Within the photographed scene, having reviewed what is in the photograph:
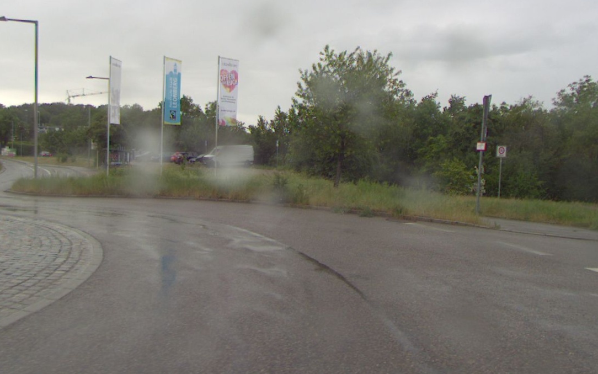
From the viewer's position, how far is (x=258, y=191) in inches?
738

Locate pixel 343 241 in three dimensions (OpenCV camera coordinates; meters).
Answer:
(0.76, 0.91, 9.78)

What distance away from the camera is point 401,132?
5228cm

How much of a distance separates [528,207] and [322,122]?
10926 millimetres

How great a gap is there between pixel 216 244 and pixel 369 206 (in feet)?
23.7

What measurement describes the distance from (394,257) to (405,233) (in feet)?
8.31

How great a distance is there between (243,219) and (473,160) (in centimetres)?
3274

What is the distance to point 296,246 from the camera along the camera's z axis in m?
9.09

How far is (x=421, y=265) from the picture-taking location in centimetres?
792

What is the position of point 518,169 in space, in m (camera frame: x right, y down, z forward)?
(15.93, -1.28, 42.26)

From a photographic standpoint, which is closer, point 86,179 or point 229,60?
point 86,179

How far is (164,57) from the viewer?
33.4 metres

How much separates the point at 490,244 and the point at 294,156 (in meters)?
38.0

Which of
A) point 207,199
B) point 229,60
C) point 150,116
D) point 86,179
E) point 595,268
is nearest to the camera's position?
point 595,268

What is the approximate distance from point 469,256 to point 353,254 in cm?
175

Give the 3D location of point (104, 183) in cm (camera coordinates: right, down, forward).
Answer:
(-821, -13, 2216)

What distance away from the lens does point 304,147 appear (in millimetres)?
46916

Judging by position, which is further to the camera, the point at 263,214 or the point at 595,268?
the point at 263,214

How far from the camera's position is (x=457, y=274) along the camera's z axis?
7360 millimetres

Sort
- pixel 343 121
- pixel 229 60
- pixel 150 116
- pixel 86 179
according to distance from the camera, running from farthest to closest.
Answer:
pixel 150 116
pixel 229 60
pixel 343 121
pixel 86 179

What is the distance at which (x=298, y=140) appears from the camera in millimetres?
46404

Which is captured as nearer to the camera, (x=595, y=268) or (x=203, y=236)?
(x=595, y=268)

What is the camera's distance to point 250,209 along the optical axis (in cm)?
1451
